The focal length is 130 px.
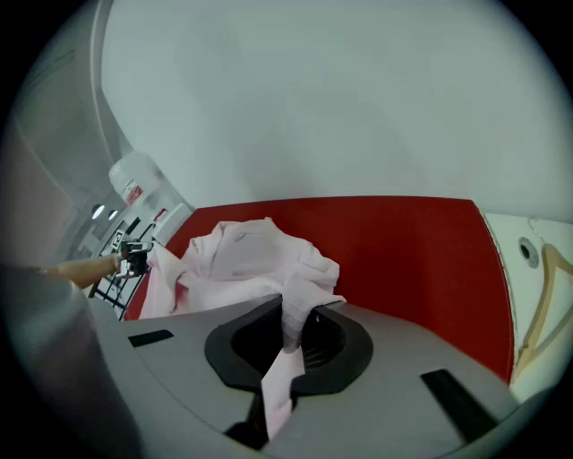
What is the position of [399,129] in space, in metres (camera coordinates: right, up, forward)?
(0.175, 0.162, 0.157)

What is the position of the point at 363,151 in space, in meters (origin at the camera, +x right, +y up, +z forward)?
(0.131, 0.142, 0.216)

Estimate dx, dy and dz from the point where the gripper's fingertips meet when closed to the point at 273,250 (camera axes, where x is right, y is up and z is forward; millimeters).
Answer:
(-30, 11, 151)

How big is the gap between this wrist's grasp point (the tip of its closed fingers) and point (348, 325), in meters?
0.059

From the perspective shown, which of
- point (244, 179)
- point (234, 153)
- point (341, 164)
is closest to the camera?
point (341, 164)

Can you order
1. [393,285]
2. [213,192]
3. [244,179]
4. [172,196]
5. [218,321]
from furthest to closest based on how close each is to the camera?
[172,196]
[213,192]
[244,179]
[393,285]
[218,321]

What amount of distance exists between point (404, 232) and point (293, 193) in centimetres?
27.8

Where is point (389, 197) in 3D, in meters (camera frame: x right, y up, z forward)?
(0.204, 0.066, 0.249)

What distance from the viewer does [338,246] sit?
0.227 m

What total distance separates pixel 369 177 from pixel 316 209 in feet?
0.442

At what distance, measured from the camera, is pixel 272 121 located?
237 millimetres

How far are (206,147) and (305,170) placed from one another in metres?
0.335

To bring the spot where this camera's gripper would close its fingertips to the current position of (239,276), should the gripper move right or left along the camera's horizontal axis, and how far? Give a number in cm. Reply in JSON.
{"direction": "left", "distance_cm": 9.8}

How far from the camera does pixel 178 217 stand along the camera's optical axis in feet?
2.268

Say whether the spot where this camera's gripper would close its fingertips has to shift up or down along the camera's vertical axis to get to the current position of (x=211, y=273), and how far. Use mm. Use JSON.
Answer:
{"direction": "down", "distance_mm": 58}

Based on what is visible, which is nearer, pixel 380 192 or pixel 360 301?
pixel 360 301

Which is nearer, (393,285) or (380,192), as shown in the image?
(393,285)

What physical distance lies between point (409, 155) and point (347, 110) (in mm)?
133

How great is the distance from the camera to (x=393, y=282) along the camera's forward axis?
15.3 centimetres

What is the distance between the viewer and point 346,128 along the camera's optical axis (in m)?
0.198

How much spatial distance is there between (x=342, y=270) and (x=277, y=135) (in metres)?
0.292

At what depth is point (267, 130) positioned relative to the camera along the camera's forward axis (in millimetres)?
256

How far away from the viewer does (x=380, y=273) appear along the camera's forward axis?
0.168 metres

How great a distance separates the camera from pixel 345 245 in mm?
224

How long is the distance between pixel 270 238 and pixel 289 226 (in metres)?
0.056

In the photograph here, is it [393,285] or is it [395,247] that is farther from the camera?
[395,247]

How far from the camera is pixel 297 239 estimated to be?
0.244m
